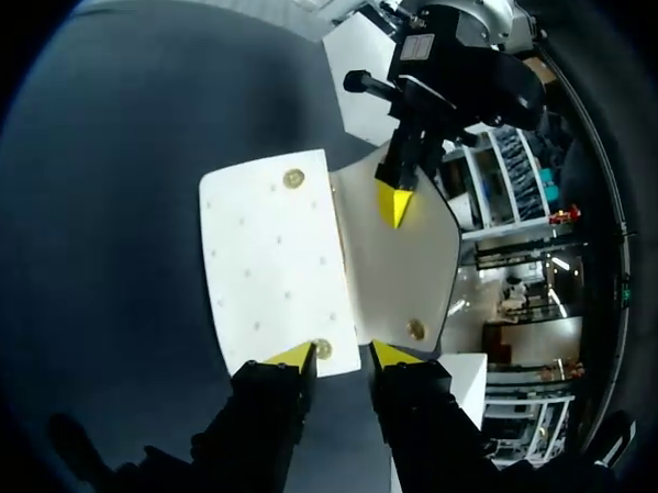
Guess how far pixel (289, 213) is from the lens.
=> Approximately 0.207m.
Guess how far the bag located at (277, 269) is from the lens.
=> Approximately 0.200m.
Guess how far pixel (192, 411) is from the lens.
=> Approximately 0.166m.
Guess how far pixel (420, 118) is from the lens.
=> Approximately 0.143m.
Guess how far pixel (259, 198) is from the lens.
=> Approximately 0.209m.
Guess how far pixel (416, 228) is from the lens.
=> Approximately 0.178m.
